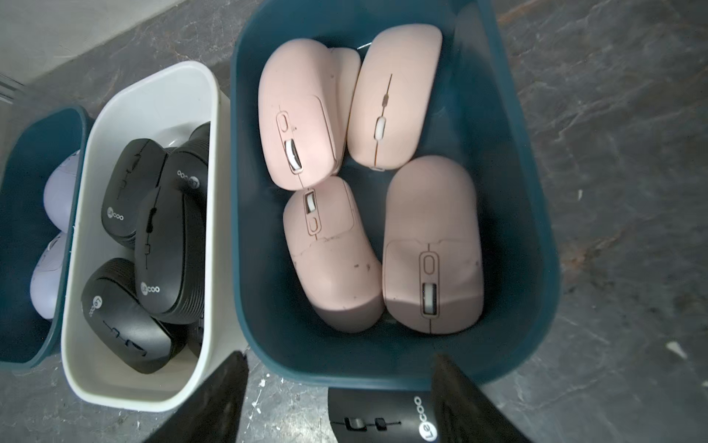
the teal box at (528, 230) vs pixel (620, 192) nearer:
the teal box at (528, 230)
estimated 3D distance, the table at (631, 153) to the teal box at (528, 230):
11 cm
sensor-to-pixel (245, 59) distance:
19 cm
